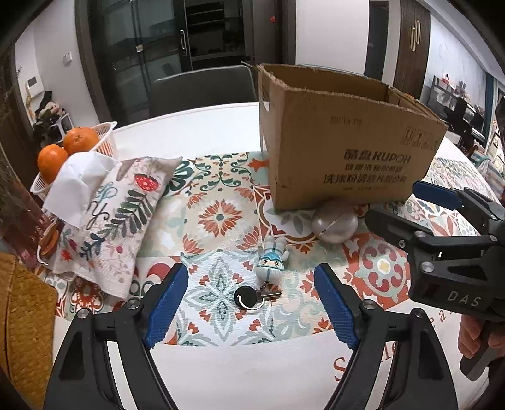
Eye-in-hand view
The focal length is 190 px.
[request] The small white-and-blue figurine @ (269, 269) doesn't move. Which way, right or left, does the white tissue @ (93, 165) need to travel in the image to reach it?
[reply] right
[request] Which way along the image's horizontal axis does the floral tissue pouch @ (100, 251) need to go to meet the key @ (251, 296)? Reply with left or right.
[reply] right
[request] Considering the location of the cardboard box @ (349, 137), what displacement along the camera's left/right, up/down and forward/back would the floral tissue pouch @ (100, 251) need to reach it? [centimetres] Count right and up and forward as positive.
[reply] (23.7, 10.7, 0.5)
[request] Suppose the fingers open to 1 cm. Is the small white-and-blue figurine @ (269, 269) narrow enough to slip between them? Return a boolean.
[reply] False
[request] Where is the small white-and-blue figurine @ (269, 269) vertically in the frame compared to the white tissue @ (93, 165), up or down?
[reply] down
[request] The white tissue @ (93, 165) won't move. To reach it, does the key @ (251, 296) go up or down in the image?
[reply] up
